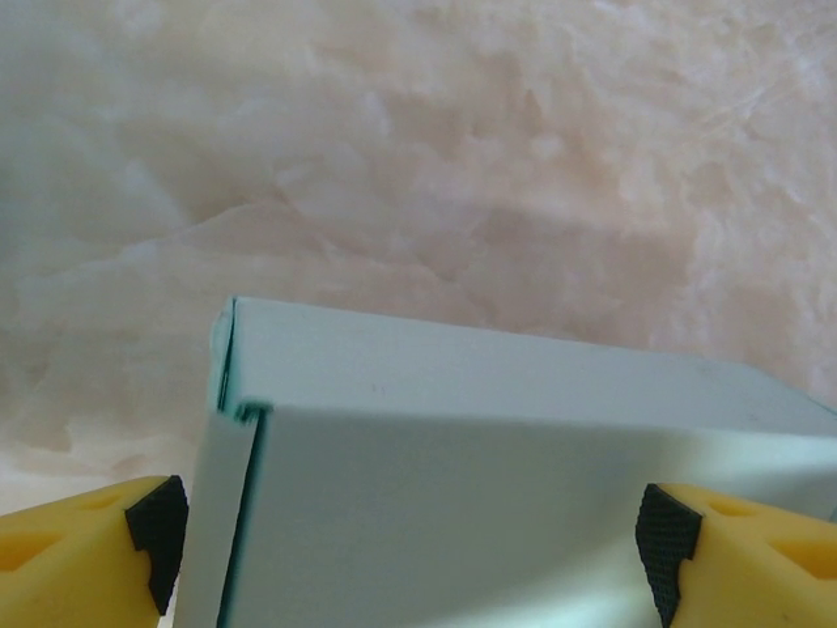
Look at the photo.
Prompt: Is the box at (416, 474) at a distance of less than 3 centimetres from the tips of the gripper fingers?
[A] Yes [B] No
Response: [A]

